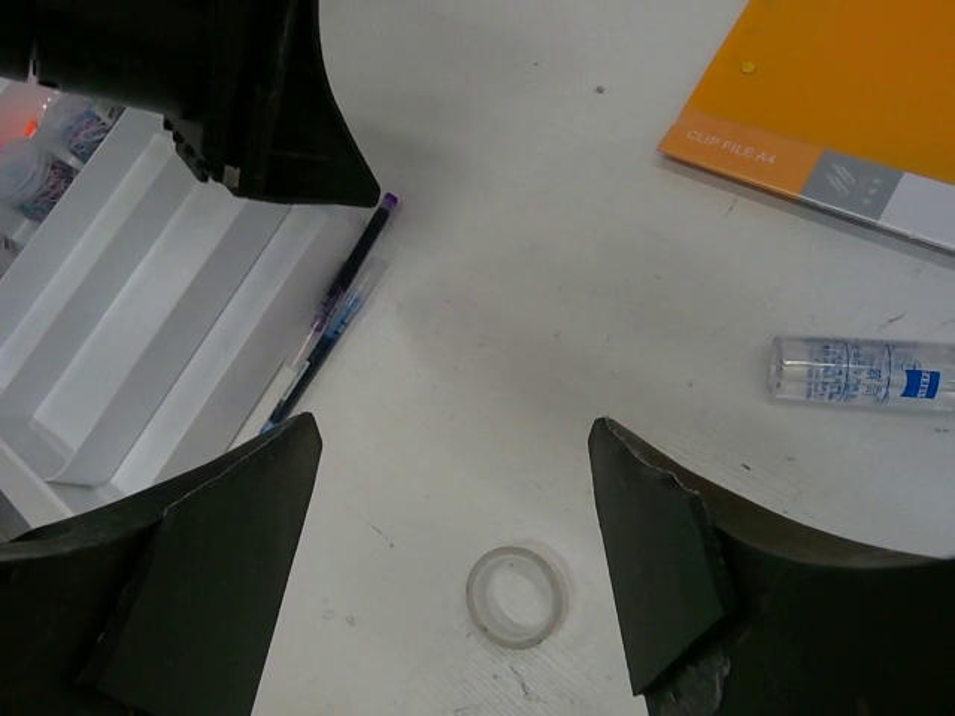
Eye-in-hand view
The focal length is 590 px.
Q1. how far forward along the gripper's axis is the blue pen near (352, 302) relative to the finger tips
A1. Roughly 207mm ahead of the tips.

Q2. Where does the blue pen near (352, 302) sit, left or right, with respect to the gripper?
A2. Looks like left.

